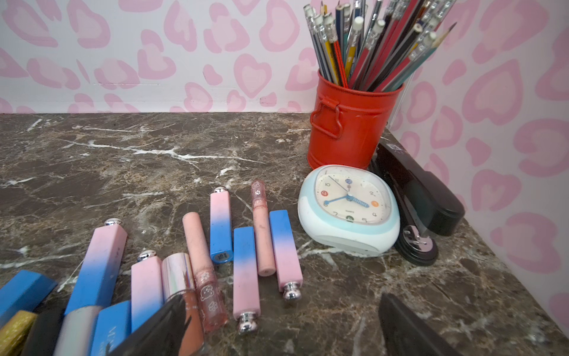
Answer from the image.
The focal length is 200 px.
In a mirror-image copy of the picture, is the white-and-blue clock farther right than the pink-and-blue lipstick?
No.

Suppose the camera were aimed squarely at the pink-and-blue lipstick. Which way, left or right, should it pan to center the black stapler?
Right.

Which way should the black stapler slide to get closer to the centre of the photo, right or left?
Left.

